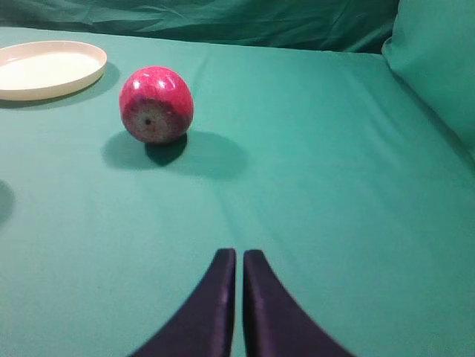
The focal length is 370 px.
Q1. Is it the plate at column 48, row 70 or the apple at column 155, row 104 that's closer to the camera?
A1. apple

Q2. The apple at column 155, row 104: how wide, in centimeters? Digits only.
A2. 7.5

